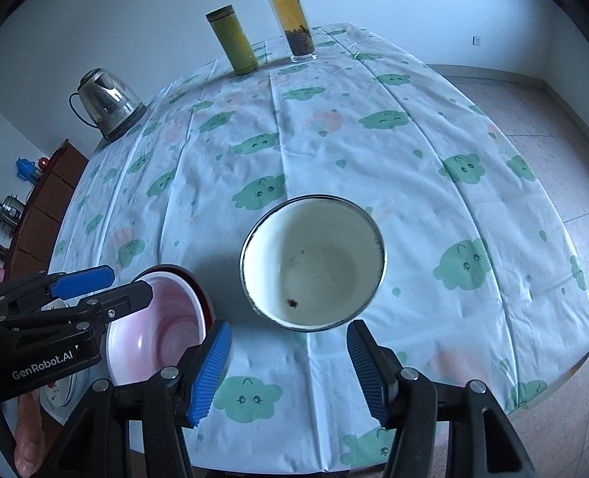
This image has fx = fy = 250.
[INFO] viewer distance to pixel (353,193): 24.3 cm
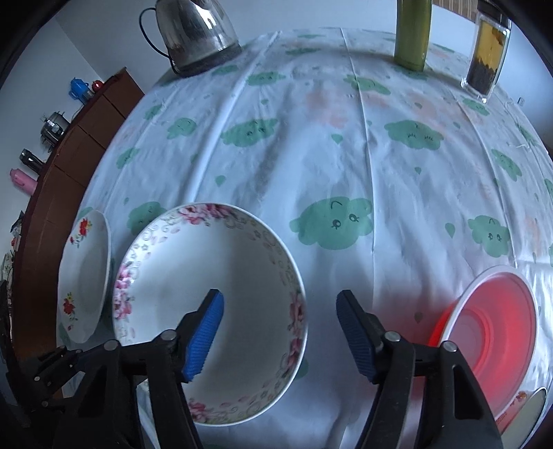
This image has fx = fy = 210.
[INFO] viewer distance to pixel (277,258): 13.9 cm
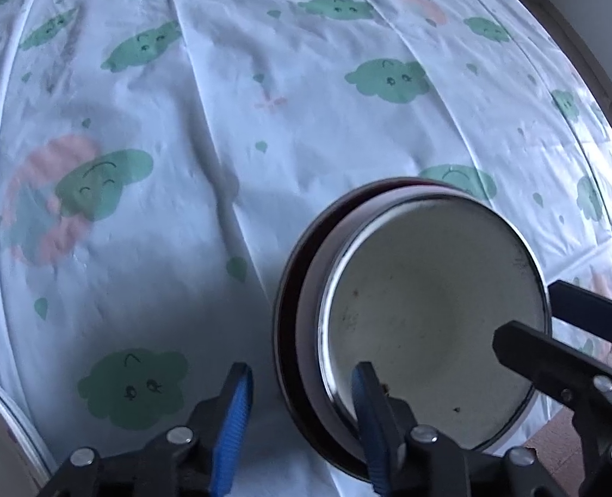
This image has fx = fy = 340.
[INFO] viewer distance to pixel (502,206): 20.8 cm
